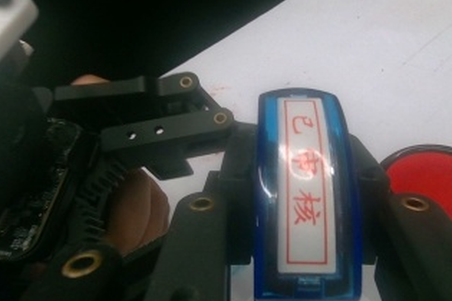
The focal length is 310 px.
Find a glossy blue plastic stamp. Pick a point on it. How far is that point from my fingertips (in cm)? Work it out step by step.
Where the fingertips would meet: pixel (289, 164), depth ≈ 11.2 cm
Glossy blue plastic stamp: pixel (309, 244), depth ≈ 7.4 cm
Forward = object depth - fingertip depth = 7.4 - 11.2 = -3.8 cm
Right of the fingertips ≈ 0.2 cm
Down from the fingertips ≈ 1.7 cm
Distance = sqrt(forward^2 + right^2 + down^2) = sqrt((-3.8)^2 + 0.2^2 + 1.7^2) = 4.2 cm
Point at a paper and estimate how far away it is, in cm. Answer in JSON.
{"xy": [441, 63], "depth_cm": 27.9}
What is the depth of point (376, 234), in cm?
7.6
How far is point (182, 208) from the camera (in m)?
0.07
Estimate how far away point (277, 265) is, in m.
0.07
